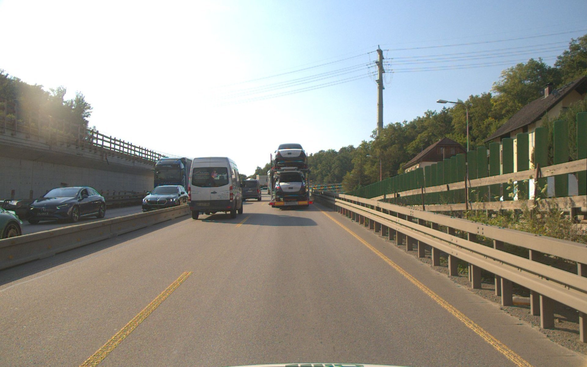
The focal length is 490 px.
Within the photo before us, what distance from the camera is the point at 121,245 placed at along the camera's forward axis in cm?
1234

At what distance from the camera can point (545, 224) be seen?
6.99m

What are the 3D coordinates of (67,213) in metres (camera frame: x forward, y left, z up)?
(20.60, 9.64, -1.32)

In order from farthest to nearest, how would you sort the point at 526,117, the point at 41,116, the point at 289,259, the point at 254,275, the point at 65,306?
the point at 526,117 → the point at 41,116 → the point at 289,259 → the point at 254,275 → the point at 65,306

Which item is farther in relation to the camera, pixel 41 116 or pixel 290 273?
pixel 41 116

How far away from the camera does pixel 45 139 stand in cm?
3164

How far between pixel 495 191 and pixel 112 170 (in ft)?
142

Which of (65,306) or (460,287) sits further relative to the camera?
(460,287)

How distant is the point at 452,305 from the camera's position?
6261 millimetres

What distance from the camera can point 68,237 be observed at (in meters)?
11.3

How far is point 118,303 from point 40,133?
28460 mm

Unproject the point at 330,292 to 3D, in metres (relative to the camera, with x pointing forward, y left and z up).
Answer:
(6.94, -0.46, -1.50)

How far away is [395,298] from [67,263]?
6375mm

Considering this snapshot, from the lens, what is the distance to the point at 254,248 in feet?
37.6

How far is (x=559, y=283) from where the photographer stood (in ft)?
16.6

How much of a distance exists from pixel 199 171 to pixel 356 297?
590 inches

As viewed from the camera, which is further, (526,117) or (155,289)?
(526,117)

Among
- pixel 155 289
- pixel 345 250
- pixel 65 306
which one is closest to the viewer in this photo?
pixel 65 306

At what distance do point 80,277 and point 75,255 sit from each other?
280 cm

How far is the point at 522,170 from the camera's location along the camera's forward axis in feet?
30.1

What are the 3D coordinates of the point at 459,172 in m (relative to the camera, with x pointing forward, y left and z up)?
(12.51, -4.10, 0.20)

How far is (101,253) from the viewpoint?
10841 millimetres

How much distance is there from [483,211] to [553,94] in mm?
52771
